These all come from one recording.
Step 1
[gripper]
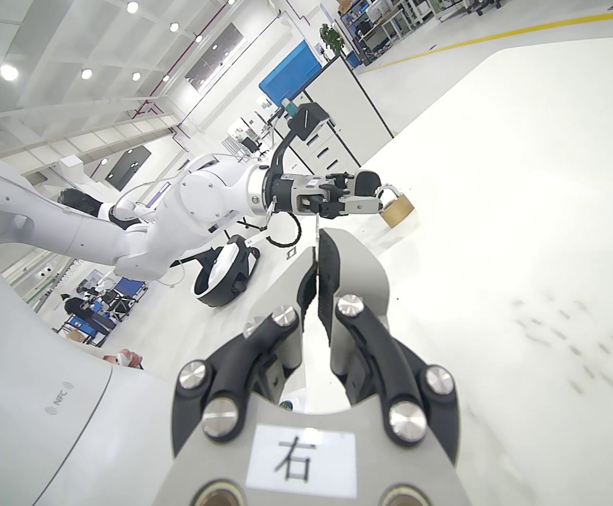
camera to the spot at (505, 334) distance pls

Approximately 0.18 meters.

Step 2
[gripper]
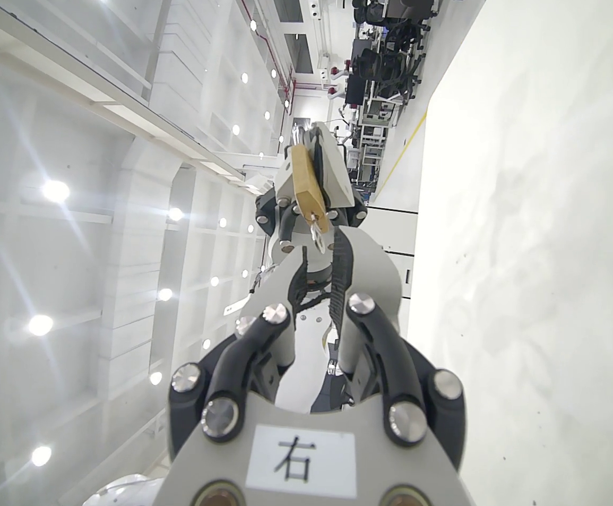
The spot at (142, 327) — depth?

That's 3.67 meters.

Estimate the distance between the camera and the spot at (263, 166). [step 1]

I'd say 0.37 meters.

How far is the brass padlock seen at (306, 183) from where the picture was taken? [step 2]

Around 0.13 meters.

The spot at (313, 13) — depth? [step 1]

The camera is 4.52 meters from the spot at (313, 13).

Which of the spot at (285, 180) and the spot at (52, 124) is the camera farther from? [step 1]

That's the spot at (52, 124).

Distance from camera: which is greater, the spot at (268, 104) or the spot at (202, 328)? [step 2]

The spot at (268, 104) lies farther out.

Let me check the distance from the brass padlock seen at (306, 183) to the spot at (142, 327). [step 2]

4.40 meters or so.

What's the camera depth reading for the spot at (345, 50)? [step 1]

4.53 meters from the camera.

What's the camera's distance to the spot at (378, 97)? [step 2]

Estimated at 3.86 meters.

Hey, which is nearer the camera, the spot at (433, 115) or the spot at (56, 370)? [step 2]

The spot at (433, 115) is closer to the camera.

